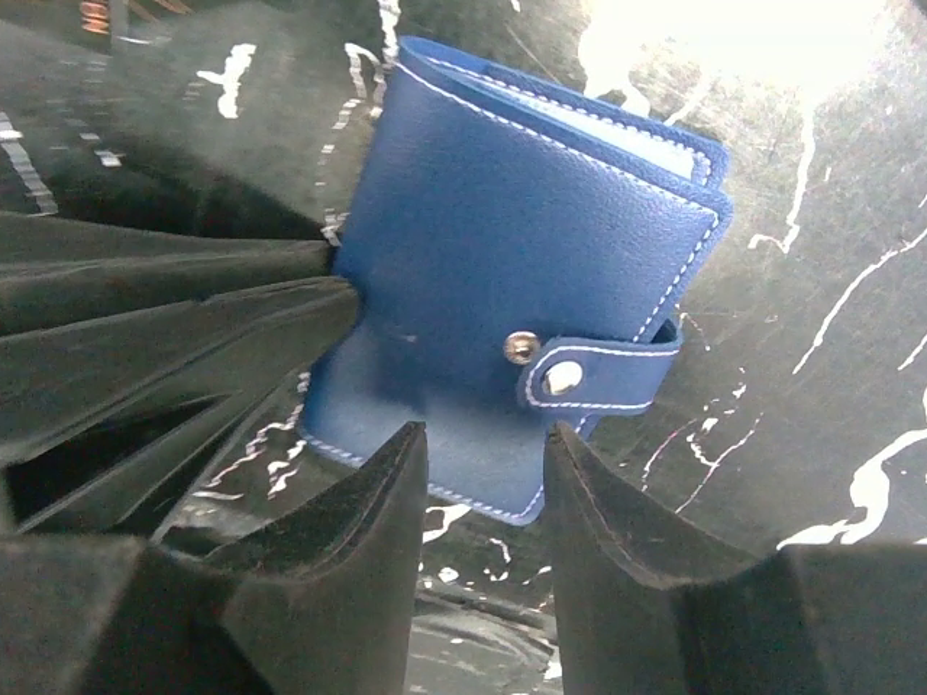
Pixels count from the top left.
From the wrist camera, does the wallet at [539, 217] show up left or right of the gripper? Answer in JSON.
Answer: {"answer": "right"}
how far ahead along the gripper direction is the wallet at [539, 217]
Give it in cm. A rough figure will do. Answer in JSON.
Answer: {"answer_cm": 3}
